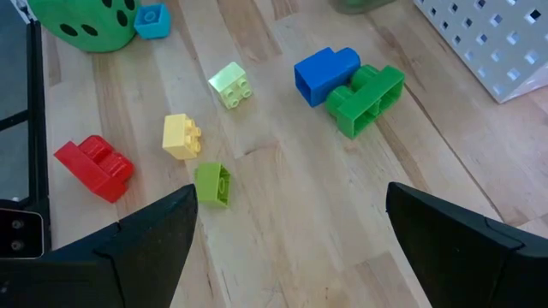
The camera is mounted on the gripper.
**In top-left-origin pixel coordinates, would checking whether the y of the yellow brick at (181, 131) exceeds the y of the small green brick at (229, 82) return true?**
yes

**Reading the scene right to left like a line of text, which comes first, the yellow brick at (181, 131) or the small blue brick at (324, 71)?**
the small blue brick

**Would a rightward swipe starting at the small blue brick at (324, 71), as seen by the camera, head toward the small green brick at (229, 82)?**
no

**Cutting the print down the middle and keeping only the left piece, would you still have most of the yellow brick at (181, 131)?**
yes

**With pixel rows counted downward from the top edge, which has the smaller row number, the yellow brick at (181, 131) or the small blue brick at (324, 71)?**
the small blue brick

